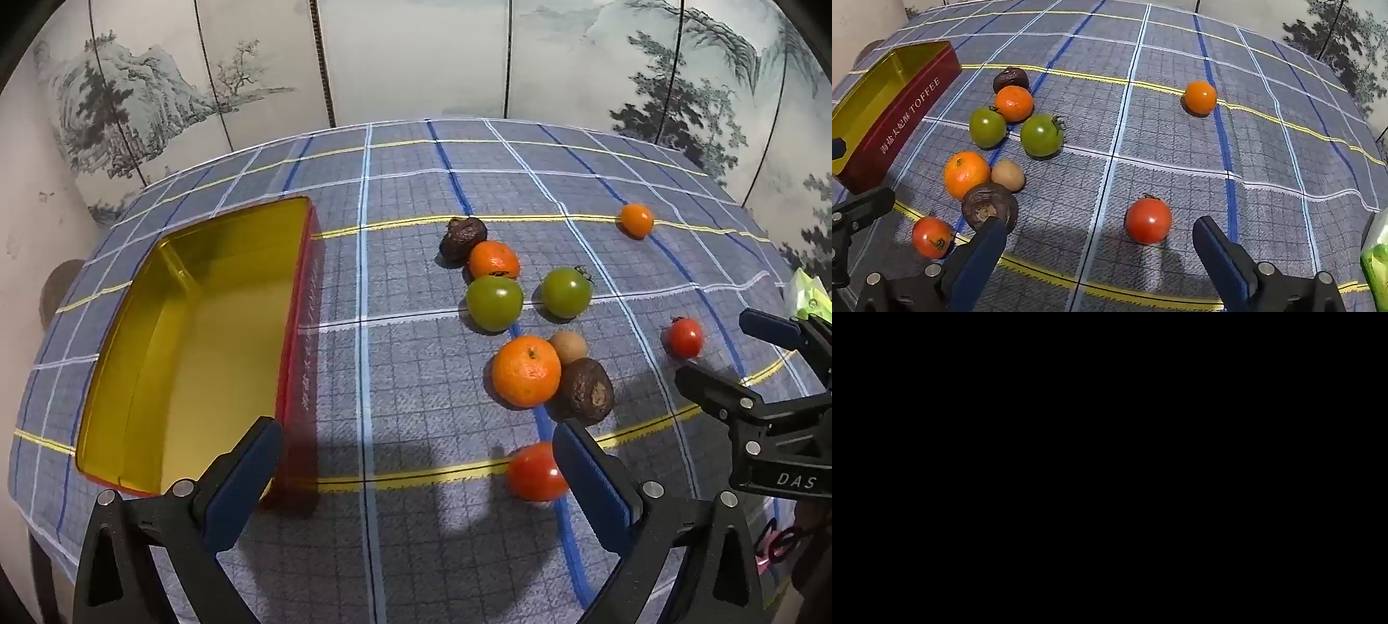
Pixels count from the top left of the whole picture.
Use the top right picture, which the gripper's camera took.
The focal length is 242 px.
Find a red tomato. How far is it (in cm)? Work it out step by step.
Pixel: (1149, 222)
Endpoints: (1139, 244), (1156, 197)
Span in the image = sqrt((1156 - 1139)^2 + (244 - 197)^2) = 50 px
Actual span: about 3.3 cm
Depth = focal length * actual span / span in the image = 242 * 3.3 / 50 = 16.0 cm
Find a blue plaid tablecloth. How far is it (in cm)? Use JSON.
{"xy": [1180, 159], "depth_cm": 20.6}
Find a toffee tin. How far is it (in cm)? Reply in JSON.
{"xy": [905, 116], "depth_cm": 21.0}
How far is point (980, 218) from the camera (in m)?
0.148
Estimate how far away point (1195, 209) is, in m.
0.176
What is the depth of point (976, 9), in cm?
49.5
